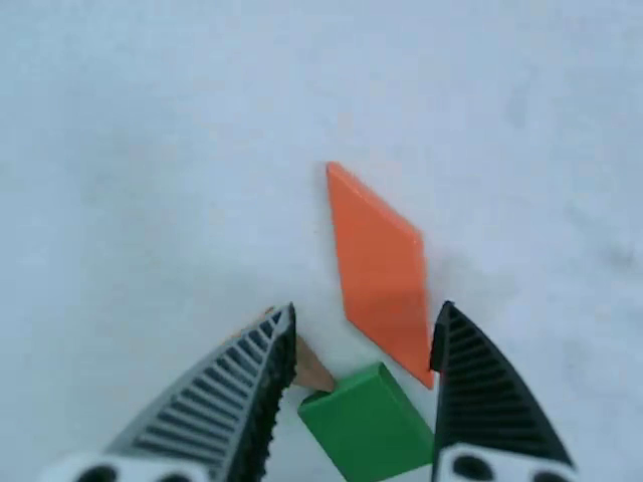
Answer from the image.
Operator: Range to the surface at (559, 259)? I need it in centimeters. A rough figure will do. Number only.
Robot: 13
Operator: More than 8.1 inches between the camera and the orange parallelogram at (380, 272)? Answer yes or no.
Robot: No
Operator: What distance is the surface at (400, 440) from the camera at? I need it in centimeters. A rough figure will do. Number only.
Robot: 15
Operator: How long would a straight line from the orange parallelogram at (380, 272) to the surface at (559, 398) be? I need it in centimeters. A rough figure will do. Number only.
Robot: 7
